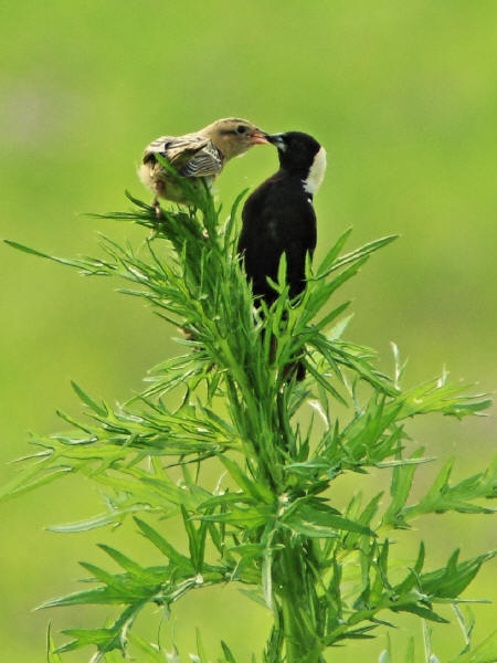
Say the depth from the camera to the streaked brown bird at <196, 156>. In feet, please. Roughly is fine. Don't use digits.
four feet
